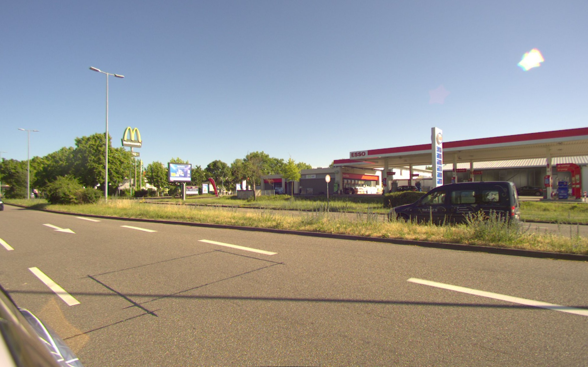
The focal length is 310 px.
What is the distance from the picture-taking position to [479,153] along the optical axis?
32380 millimetres

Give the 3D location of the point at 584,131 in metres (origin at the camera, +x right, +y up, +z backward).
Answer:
(23.77, 3.95, -24.60)

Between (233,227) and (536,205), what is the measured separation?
31.4 feet

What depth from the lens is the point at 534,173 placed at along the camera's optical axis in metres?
44.9

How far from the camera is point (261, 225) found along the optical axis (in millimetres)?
10860

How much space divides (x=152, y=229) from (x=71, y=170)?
280ft

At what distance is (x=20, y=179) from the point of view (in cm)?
4535

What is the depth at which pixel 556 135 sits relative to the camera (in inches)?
1012

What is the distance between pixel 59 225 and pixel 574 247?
1817 centimetres

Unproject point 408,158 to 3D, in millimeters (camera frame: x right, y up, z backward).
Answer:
(14554, 2886, -37205)

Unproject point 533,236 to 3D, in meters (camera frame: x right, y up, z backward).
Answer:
(5.64, -1.22, -7.06)

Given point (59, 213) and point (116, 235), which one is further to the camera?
point (59, 213)

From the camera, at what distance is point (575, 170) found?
33873mm

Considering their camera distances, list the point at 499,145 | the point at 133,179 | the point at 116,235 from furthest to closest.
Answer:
the point at 133,179, the point at 499,145, the point at 116,235

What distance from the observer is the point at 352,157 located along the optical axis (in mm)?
38718

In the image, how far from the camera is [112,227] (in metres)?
12.6

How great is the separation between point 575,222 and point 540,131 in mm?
25564

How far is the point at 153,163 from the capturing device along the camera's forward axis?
7121 centimetres

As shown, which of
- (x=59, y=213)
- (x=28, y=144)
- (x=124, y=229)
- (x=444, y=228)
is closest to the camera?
(x=444, y=228)

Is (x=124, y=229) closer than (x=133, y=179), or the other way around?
(x=124, y=229)

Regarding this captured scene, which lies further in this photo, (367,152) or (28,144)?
(28,144)

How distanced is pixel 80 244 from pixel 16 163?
55963 millimetres

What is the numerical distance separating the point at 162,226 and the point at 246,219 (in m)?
3.62
